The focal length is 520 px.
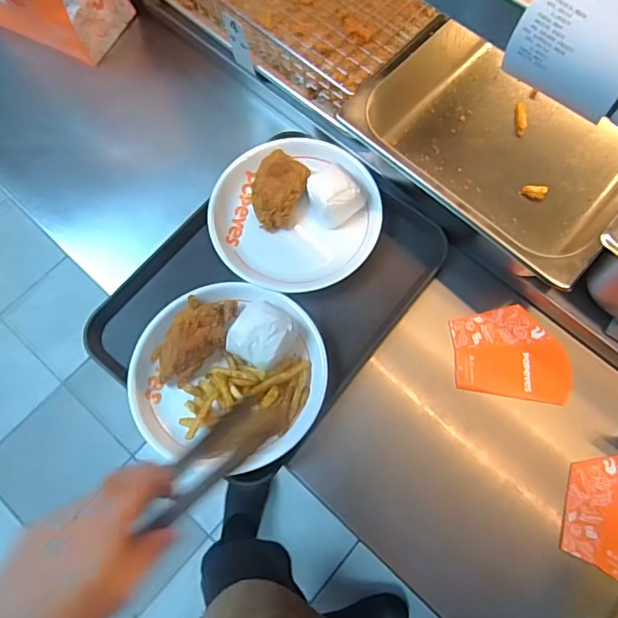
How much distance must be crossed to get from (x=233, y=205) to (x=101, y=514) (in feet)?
1.433

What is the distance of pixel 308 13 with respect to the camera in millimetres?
754

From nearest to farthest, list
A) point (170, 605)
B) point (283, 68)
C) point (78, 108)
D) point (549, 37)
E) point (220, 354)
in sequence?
point (549, 37) < point (220, 354) < point (283, 68) < point (78, 108) < point (170, 605)

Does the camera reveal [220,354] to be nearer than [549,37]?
No

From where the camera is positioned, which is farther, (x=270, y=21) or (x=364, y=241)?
(x=270, y=21)

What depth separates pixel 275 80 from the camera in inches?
27.92

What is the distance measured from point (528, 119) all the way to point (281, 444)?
1.751 ft

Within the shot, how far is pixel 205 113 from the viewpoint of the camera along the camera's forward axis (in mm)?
854

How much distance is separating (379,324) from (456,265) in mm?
144

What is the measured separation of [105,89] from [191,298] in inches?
19.22

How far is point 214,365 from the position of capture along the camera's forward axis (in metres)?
0.622

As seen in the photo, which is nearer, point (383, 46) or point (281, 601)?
point (281, 601)

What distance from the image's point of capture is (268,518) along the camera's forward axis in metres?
1.317

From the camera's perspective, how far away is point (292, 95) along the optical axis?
71.4cm

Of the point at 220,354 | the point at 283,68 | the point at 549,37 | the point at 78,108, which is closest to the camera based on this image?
the point at 549,37

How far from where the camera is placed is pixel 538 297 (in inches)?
25.18

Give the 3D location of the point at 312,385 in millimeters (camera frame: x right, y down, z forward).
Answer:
(5, 89, 610)

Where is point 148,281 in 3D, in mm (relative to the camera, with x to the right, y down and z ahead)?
(-208, -37, 689)

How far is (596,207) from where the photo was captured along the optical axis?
608 millimetres

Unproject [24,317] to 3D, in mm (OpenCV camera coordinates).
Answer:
(-781, 21, 1484)

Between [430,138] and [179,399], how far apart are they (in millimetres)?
467

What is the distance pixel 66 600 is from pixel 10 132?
800 millimetres

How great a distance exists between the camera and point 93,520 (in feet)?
1.156
